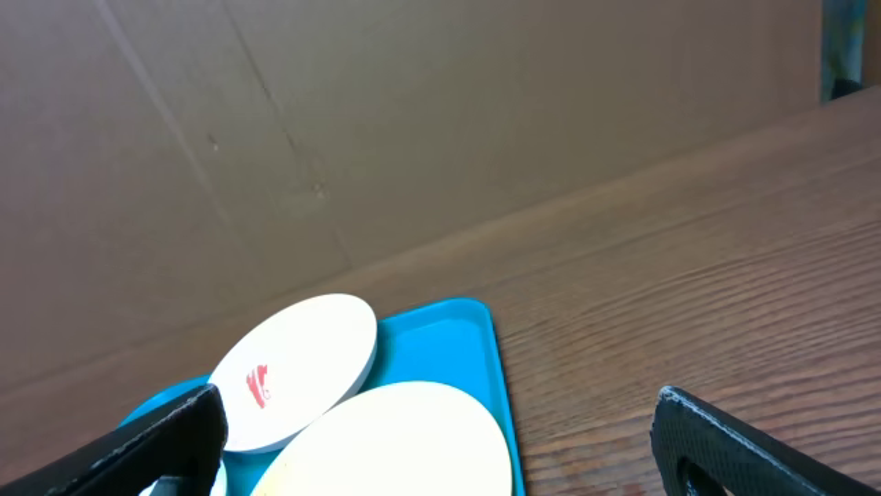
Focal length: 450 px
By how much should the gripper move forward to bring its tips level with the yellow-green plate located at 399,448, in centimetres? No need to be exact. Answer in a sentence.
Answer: Looking down the gripper's axis, the fingertips are behind the yellow-green plate located at 399,448 by 16 centimetres.
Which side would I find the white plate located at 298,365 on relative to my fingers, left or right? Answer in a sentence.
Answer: Horizontally, the white plate located at 298,365 is offset from the gripper to the left.
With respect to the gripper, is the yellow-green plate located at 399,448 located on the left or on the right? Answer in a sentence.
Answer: To bring the tool in line with the yellow-green plate located at 399,448, nudge it left.
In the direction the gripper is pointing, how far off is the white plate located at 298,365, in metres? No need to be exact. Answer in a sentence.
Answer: The white plate located at 298,365 lies ahead of the gripper tips, along the gripper axis, by 0.30 metres.
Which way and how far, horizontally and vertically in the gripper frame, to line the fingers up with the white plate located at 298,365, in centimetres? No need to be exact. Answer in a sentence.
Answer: In the tool frame, pointing the fingers straight at the white plate located at 298,365 calls for a shift of 15 centimetres to the left and 23 centimetres down.
